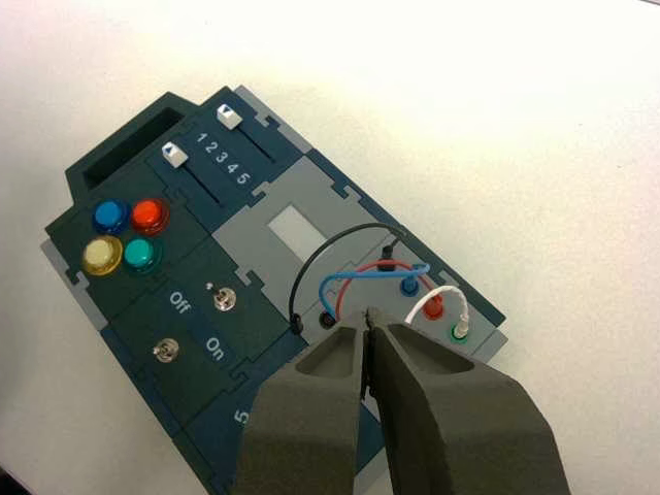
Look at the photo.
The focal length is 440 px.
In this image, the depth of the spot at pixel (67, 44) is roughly 56.6 centimetres.
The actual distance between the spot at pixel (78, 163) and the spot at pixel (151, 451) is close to 26.0 centimetres.
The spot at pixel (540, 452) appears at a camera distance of 6.9 centimetres.
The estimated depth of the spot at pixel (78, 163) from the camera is 39.2 centimetres.
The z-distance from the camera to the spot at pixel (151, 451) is 37.3 centimetres.
